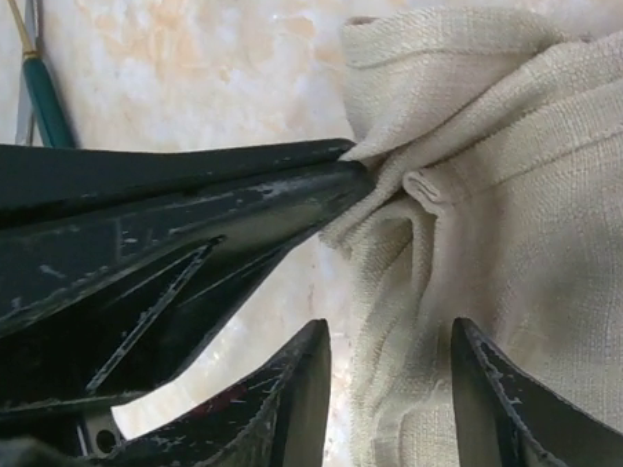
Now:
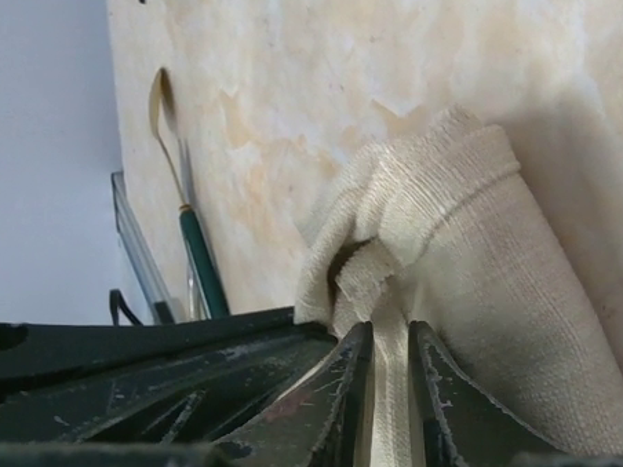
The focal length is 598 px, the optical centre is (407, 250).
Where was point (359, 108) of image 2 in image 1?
out of view
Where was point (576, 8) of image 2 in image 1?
out of view
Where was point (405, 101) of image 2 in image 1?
out of view
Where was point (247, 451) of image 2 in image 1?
on the gripper
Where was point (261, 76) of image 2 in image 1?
out of view
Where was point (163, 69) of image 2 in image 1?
out of view
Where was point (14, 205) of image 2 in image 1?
out of view
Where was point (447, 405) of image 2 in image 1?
on the gripper
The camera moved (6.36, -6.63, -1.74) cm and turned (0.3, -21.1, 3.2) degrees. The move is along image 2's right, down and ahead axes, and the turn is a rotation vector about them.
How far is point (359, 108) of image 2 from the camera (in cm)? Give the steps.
Match in image 1: out of view, so can't triangulate
Estimated depth ≈ 18.7 cm
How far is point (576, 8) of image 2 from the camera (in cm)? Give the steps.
Match in image 1: out of view, so can't triangulate
Estimated depth ≈ 11.2 cm
